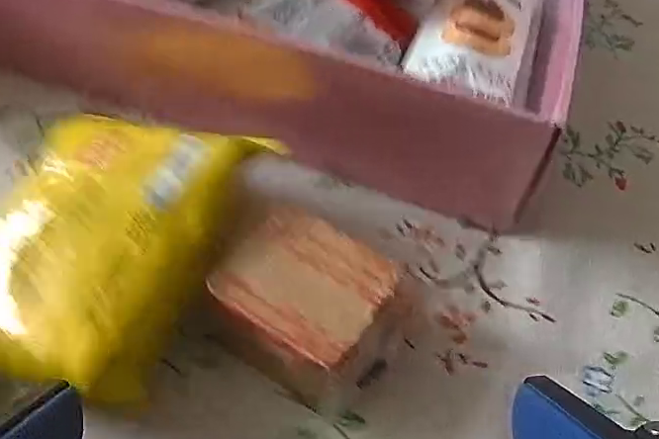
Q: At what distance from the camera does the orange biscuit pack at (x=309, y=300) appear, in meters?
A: 0.169
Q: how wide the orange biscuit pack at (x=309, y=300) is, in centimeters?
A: 4.6
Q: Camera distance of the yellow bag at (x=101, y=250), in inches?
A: 6.3
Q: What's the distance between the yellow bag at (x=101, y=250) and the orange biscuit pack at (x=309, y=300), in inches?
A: 1.9
